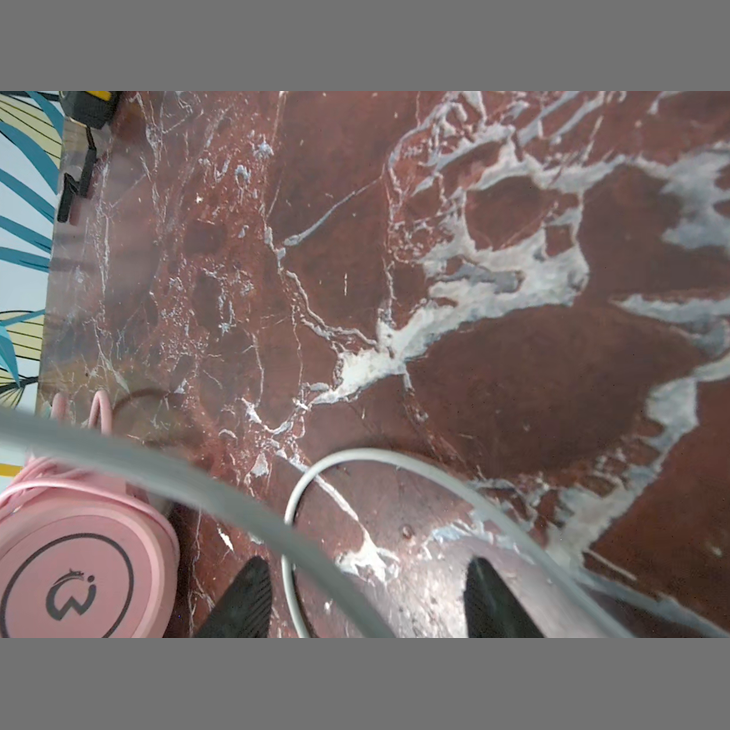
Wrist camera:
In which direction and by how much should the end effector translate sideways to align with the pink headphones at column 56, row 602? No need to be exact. That's 6 inches to the left.
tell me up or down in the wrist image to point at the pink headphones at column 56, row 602 Down, toward the pink headphones at column 56, row 602.
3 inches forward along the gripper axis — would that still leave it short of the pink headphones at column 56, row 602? No
